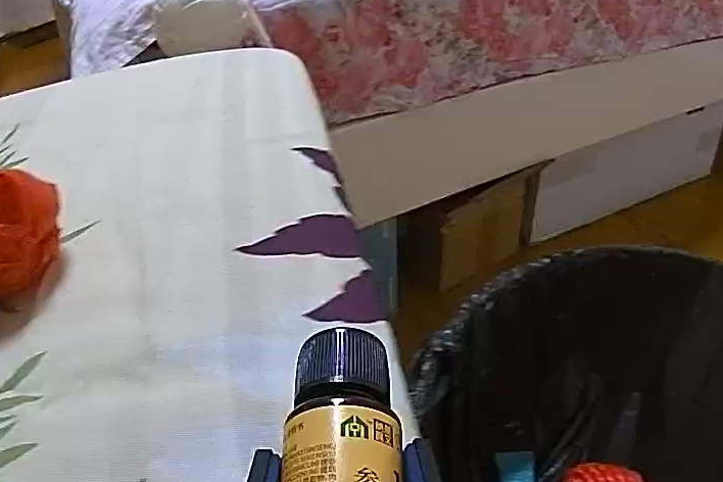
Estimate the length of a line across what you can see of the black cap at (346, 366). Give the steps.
Physical span ≈ 1.9 cm
Edges: (297, 365), (388, 367)
Span in the image = √((388 - 297)² + (367 - 365)²) = 91 px
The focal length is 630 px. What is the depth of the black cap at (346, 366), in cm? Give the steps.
Depth = focal length · physical span / span in the image = 630 · 1.9 / 91 = 13.2 cm
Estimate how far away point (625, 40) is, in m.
0.904
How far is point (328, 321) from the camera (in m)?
0.215
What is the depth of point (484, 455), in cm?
33.9
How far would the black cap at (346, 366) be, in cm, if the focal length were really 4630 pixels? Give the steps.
Depth = focal length · physical span / span in the image = 4630 · 1.9 / 91 = 96.7 cm
